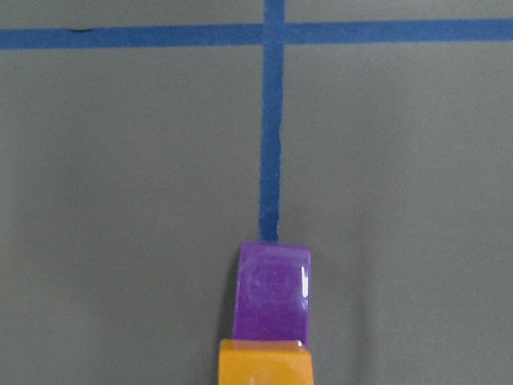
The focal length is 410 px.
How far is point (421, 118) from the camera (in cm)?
19.4
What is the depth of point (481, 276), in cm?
19.4
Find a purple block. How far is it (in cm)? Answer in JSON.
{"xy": [273, 286], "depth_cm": 17.9}
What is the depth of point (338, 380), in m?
0.202
